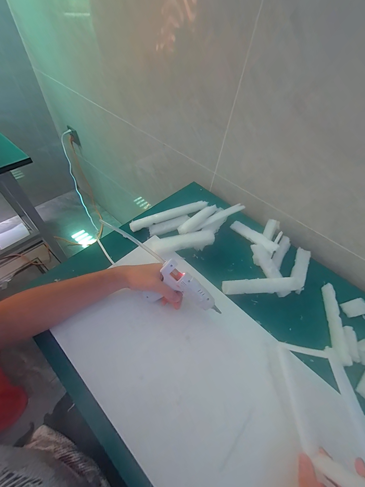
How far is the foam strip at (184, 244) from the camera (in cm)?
50.3
